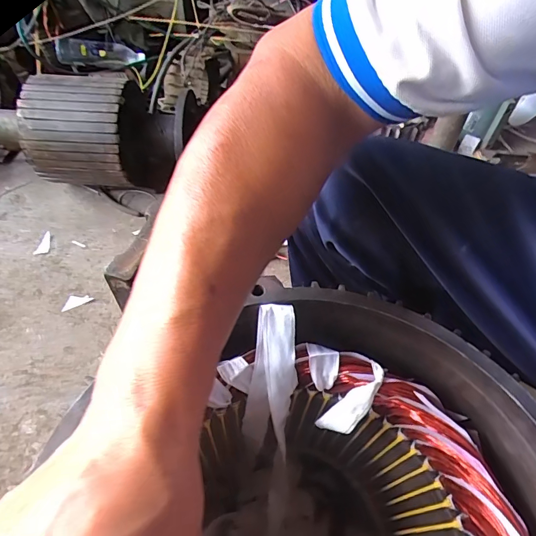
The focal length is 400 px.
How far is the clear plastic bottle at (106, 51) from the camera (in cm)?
120.6
